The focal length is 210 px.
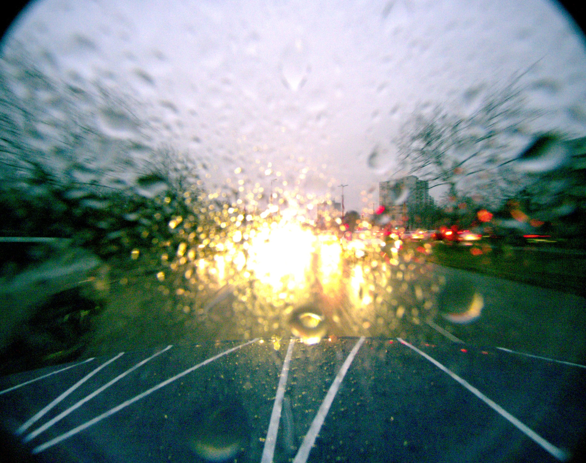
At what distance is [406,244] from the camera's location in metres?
20.4

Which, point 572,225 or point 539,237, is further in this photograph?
point 572,225

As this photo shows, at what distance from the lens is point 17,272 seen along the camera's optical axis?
2168 millimetres

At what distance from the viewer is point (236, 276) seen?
7967 mm

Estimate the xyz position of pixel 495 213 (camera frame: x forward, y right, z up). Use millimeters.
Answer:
(39350, 38540, 3812)

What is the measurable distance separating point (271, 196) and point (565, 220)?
150 ft

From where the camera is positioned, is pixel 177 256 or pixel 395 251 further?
pixel 177 256

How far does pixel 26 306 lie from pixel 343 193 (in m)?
51.6

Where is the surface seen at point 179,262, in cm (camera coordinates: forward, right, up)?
(1263, -705, -173)

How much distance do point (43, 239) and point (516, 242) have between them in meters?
35.0

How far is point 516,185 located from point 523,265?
30.3 meters

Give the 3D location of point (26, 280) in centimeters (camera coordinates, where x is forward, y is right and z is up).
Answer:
(230, -299, -52)

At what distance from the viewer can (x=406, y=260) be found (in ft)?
34.9

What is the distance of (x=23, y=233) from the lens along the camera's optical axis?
10.5 meters

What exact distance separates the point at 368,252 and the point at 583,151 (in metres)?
59.1

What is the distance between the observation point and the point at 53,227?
43.4 ft

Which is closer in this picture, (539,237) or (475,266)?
(475,266)

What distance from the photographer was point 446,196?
70.9 meters

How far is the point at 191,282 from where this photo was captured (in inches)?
290

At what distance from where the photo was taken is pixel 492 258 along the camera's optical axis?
10.9 meters

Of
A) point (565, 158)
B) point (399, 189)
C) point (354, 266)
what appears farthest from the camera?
point (565, 158)

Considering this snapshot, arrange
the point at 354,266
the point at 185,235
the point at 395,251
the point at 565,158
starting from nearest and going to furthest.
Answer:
the point at 354,266, the point at 395,251, the point at 185,235, the point at 565,158

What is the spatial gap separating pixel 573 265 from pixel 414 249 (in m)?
8.20
